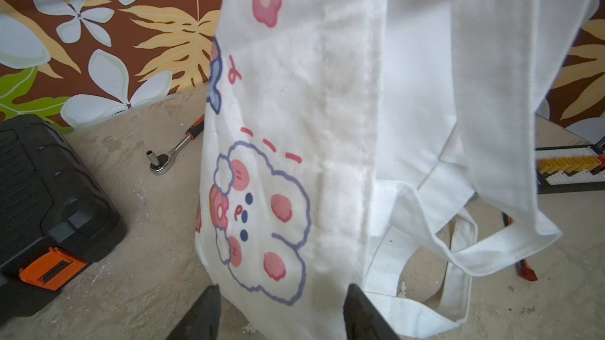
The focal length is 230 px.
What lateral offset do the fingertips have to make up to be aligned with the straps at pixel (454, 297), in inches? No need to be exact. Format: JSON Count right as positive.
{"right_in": 8}
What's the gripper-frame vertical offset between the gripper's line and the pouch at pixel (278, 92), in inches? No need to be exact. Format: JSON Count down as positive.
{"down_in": -3}
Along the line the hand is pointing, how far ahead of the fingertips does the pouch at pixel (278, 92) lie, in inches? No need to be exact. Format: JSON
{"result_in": 2}
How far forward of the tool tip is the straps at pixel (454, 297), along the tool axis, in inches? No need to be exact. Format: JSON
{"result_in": 4}
